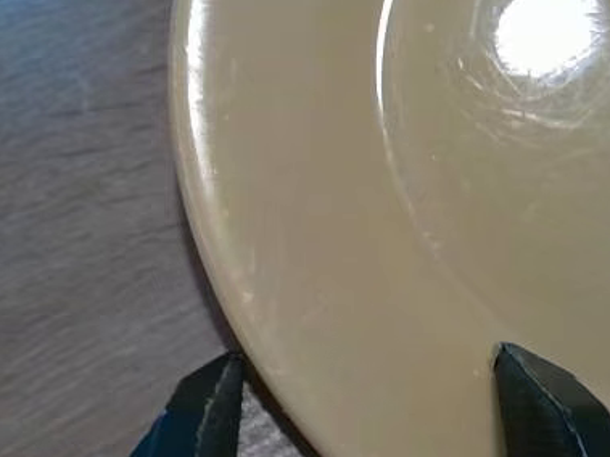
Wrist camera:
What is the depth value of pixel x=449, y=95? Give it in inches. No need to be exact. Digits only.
5
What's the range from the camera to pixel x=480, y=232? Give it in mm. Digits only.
117
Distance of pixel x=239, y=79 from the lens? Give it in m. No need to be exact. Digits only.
0.11
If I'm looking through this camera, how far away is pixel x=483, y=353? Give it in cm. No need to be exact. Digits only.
11
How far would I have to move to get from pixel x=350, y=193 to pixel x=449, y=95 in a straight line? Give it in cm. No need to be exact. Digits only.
3
